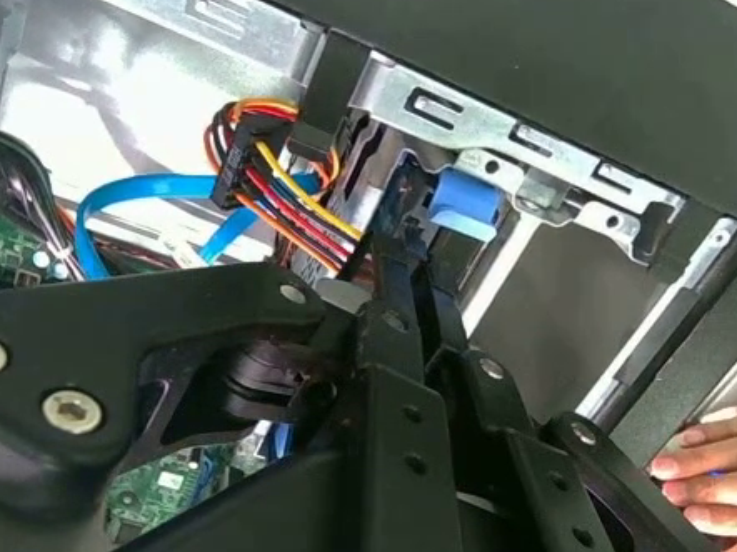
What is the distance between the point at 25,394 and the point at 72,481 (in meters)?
0.01

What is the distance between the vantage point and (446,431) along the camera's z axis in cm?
9.1

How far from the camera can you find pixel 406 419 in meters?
0.09

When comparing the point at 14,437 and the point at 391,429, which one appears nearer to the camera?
the point at 14,437

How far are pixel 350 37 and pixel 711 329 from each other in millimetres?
115

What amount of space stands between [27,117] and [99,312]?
25.7 centimetres

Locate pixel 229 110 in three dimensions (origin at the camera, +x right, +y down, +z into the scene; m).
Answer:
(-0.036, -0.042, 0.172)

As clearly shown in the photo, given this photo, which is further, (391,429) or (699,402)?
(699,402)

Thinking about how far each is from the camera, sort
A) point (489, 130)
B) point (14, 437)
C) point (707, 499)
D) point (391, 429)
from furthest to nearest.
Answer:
1. point (707, 499)
2. point (489, 130)
3. point (391, 429)
4. point (14, 437)

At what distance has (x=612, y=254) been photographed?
22.7cm

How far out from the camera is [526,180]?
0.17 m

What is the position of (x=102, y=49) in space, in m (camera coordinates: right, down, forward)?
(-0.114, -0.098, 0.288)

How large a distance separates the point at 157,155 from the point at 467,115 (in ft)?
0.69

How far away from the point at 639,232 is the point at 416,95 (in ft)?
0.23

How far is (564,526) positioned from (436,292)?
0.229 ft

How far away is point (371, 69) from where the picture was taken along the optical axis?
13.7cm

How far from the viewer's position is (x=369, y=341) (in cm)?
10.8

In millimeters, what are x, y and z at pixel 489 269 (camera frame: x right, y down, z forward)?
(32, -2, 178)

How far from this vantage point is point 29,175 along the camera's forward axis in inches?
9.28

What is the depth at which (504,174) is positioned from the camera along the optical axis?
161 millimetres

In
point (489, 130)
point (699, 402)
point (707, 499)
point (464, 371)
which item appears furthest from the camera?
point (707, 499)

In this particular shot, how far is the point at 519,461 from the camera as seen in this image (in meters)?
0.09

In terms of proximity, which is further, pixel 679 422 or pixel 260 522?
pixel 679 422
